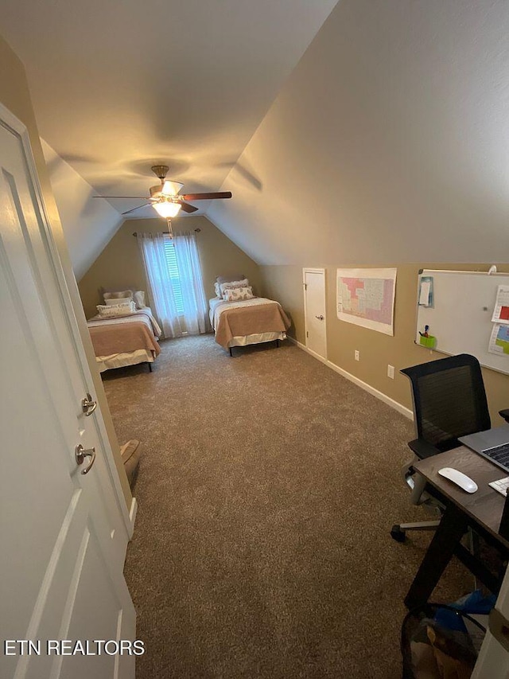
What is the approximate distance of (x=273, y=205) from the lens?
9.87ft

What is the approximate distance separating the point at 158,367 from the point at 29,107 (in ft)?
11.3

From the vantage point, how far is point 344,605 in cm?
122

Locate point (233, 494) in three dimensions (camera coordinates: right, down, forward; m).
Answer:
(-0.14, 1.04, 1.85)

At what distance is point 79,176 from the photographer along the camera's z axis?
8.73 feet

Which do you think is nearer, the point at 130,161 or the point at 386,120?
the point at 386,120

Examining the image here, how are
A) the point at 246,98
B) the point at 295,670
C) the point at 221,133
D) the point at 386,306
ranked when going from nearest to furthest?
the point at 295,670 < the point at 246,98 < the point at 221,133 < the point at 386,306

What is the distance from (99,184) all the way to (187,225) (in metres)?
2.57

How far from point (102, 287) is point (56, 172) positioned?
10.6ft

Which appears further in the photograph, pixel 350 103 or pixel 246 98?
pixel 246 98

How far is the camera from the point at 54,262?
3.56 ft

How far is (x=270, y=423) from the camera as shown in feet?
8.48

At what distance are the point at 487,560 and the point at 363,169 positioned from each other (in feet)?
7.26

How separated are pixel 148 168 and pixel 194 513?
2.97 m

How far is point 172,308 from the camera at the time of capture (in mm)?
5660

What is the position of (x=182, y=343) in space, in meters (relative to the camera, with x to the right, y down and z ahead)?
(-1.40, 0.08, 5.34)

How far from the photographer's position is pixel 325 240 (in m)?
2.87

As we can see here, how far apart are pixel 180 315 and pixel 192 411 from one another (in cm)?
322

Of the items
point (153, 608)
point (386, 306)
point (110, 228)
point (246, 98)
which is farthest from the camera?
point (110, 228)

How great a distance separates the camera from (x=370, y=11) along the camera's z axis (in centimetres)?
104

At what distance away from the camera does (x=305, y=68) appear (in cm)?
141

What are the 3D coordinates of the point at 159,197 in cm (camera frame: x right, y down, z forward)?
(-93, -139, 270)

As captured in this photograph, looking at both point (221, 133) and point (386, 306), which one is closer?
point (221, 133)
